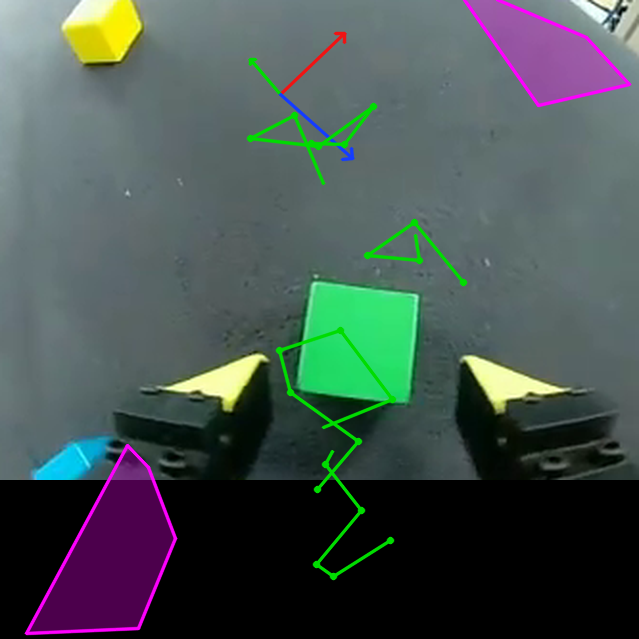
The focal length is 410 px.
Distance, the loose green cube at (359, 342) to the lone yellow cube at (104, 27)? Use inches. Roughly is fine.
8 in

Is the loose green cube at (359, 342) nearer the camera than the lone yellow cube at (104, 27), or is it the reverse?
The loose green cube

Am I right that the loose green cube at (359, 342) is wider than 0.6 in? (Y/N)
Y

